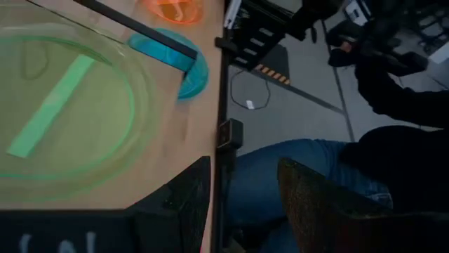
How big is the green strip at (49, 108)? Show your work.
Physical size ≈ 10.2 cm
Edges: (15, 155), (89, 57)
Size in the image = √((89 - 15)² + (155 - 57)²) = 123 px
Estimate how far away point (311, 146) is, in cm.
67.6
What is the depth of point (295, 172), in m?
0.085
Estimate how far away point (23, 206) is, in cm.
14.6
